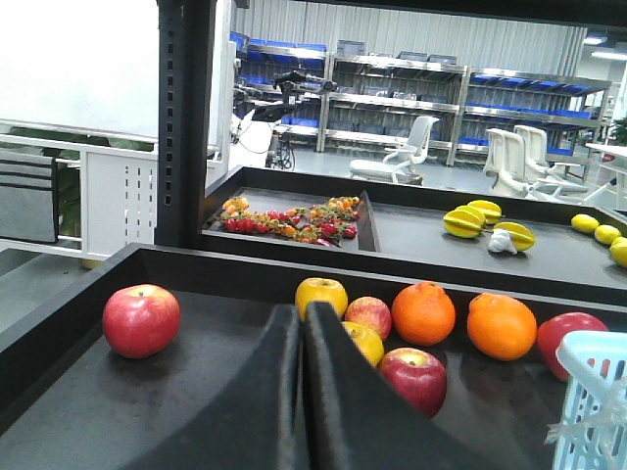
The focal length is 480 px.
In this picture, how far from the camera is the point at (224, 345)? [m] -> ~0.683 m.
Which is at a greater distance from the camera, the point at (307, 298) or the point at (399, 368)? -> The point at (307, 298).
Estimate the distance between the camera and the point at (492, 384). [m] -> ~0.665 m.
